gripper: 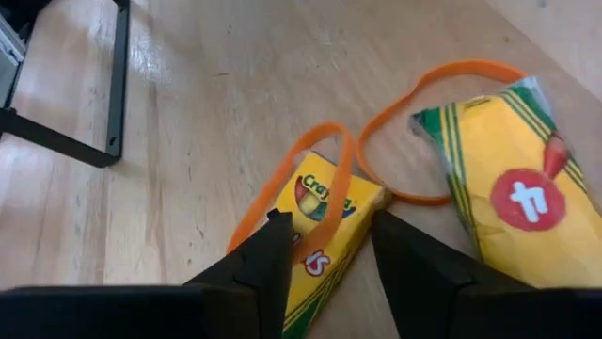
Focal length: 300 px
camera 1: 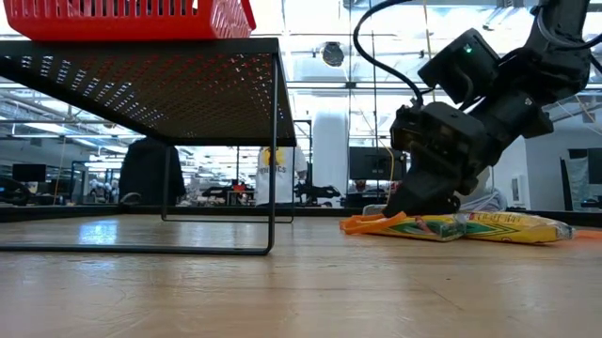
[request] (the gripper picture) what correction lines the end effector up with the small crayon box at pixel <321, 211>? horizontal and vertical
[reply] left: 0.004 m; up: 0.002 m
